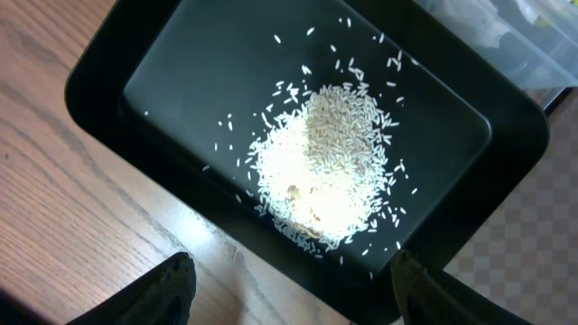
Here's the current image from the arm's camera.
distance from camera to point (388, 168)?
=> Its depth is about 22.6 cm.
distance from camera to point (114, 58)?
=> Its depth is about 19.9 cm.
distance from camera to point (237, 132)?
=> Its depth is about 22.4 cm.
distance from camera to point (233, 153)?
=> Its depth is about 22.7 cm.
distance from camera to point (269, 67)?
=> Its depth is about 21.7 cm.
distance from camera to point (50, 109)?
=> Its depth is about 22.7 cm.
